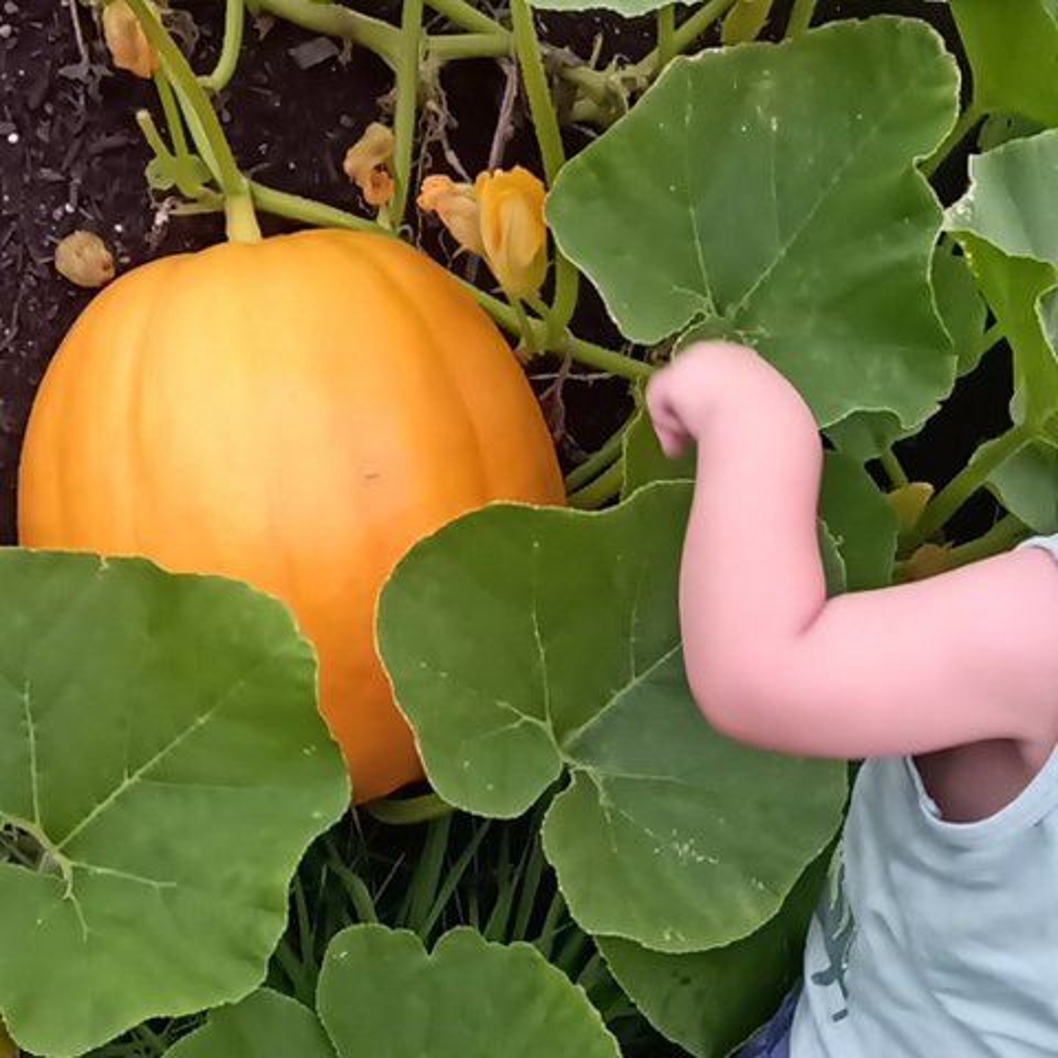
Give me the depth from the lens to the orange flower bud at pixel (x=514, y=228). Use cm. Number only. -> 125.4
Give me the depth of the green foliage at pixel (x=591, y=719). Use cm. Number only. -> 125.2
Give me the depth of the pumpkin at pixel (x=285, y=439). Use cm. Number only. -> 126.3
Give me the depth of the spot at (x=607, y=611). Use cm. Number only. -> 124.4
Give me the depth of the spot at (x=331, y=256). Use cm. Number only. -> 130.7
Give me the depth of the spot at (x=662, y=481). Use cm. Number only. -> 122.1
